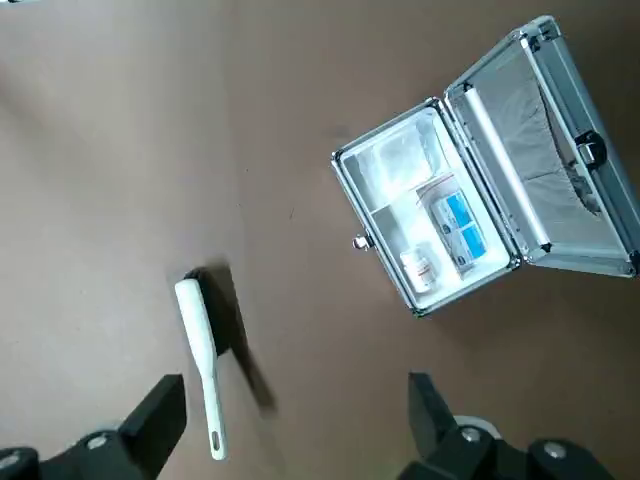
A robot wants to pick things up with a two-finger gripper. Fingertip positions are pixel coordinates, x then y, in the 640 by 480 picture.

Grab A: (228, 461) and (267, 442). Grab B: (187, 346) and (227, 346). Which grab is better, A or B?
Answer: B

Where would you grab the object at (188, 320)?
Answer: [[194, 383], [231, 353]]

